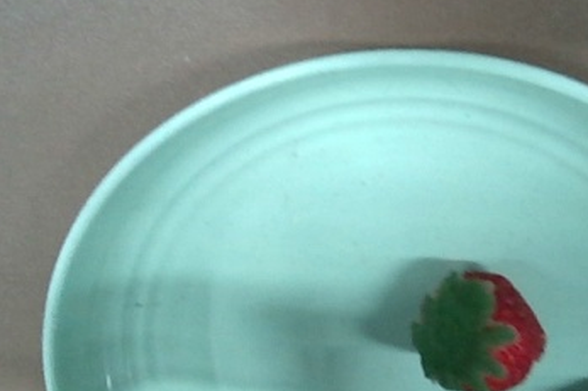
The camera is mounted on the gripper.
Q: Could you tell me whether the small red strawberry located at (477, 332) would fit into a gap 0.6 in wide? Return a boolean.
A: False
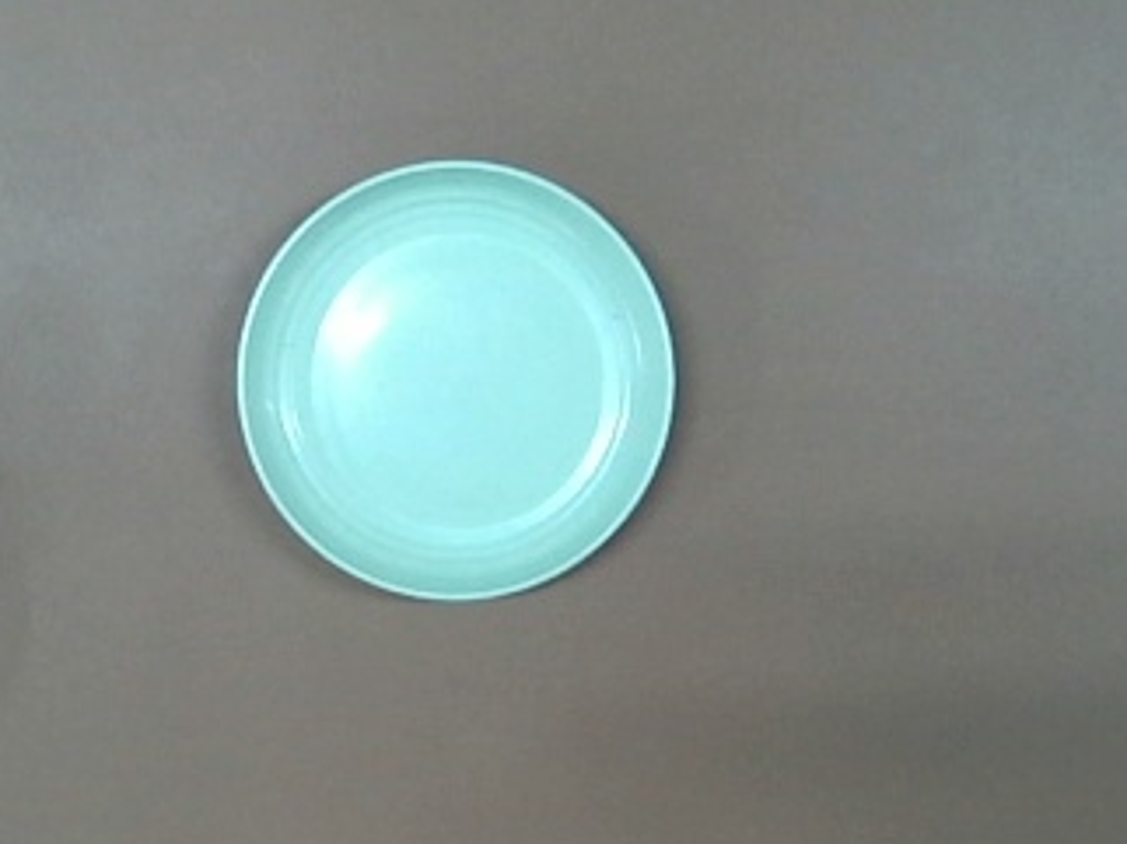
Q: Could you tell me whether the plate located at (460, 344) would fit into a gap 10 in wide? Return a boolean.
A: True
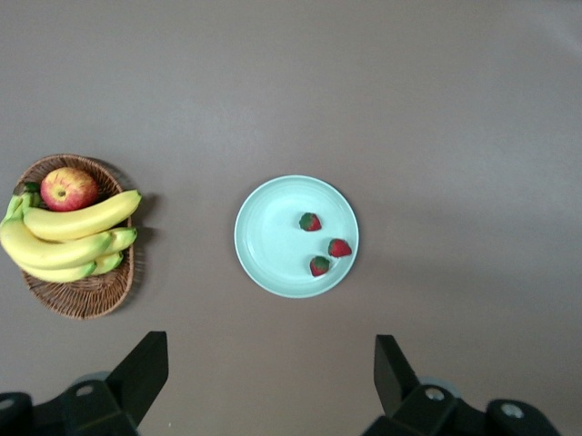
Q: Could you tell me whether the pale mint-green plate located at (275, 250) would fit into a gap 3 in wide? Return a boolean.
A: False
